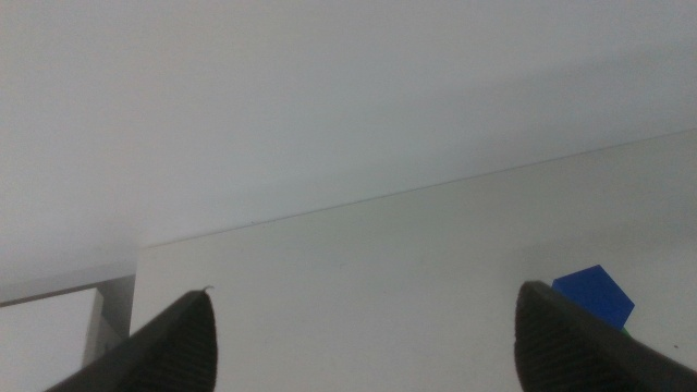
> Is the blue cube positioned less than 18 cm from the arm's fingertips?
no
